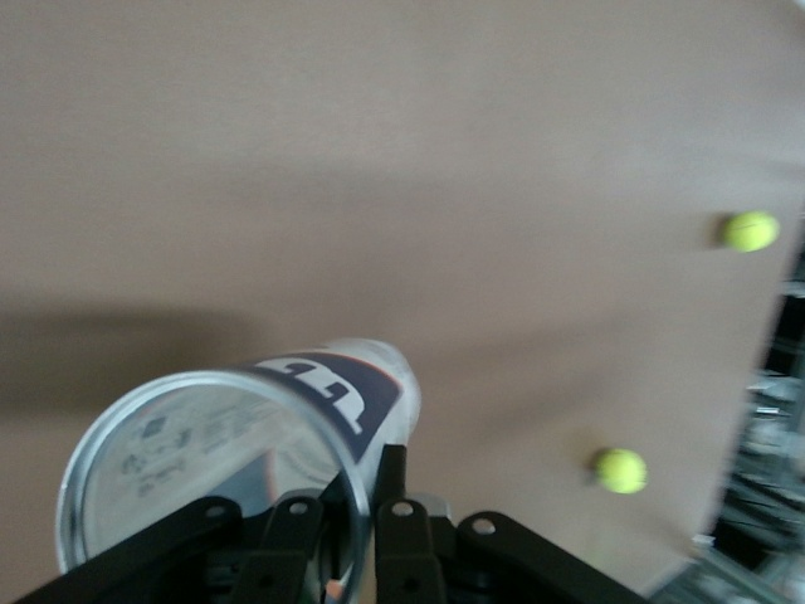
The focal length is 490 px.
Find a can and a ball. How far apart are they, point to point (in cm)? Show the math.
Can: at (253, 433), depth ≈ 20.6 cm
Ball: at (750, 232), depth ≈ 80.6 cm
Offset across the image ≈ 66.3 cm
Depth offset = 80.6 − 20.6 = 60.0 cm
Straight-line distance = √(offset across the image² + depth offset²) = √(66.3² + 60.0²) = 89.4 cm
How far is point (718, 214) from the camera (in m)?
0.817
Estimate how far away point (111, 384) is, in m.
0.342
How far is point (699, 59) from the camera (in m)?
0.659
